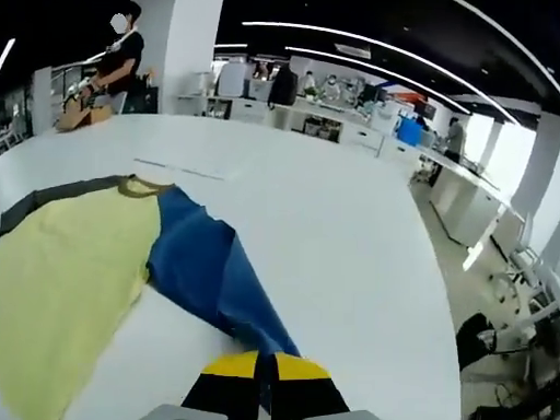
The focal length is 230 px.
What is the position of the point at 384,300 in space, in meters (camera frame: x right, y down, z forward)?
(0.140, 0.113, 0.265)

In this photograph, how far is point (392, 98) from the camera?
15.988 ft

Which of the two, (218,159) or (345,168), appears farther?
(345,168)

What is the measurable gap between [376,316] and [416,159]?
2159 mm

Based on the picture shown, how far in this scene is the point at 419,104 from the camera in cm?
377.5

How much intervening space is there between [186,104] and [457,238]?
3644 millimetres

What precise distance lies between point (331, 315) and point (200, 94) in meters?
2.666

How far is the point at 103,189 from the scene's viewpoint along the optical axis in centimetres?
36.8

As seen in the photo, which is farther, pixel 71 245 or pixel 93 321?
pixel 71 245

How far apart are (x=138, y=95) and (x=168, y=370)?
1774 millimetres

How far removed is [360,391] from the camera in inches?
6.22

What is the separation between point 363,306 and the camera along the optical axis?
0.250m

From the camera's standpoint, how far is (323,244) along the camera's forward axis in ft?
1.123

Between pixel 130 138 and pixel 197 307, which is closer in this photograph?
pixel 197 307

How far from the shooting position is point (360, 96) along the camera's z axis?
5042mm

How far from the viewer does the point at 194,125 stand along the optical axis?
0.904 meters

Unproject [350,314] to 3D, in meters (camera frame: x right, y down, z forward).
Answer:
(0.084, 0.117, 0.239)

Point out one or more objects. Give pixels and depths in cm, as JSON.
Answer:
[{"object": "blue sleeve", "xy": [220, 289], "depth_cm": 23.0}]
